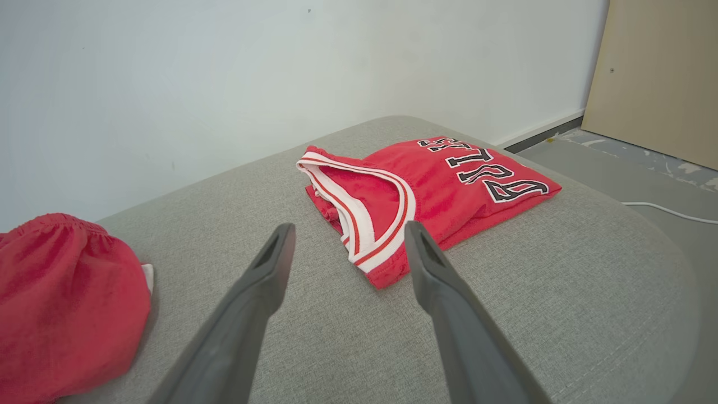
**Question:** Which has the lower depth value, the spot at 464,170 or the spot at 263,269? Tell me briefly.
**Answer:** Should be the spot at 263,269.

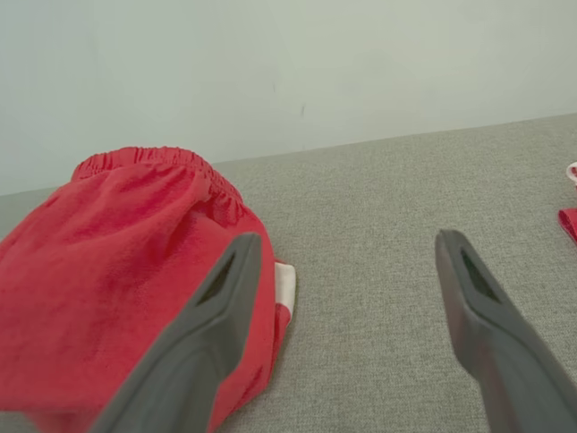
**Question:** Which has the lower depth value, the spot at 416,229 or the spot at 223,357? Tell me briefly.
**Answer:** Should be the spot at 223,357.

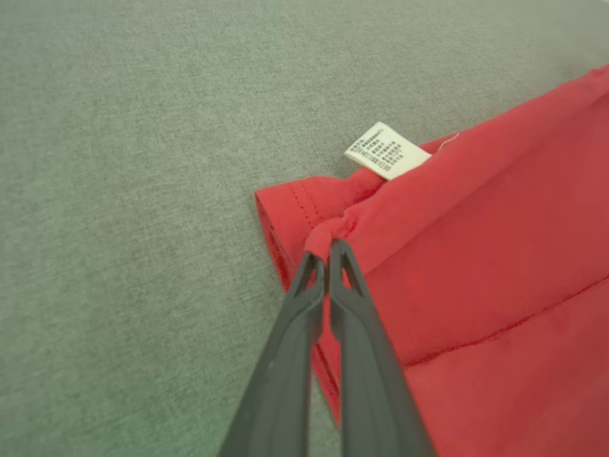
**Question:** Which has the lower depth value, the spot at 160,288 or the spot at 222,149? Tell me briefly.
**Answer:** Should be the spot at 160,288.

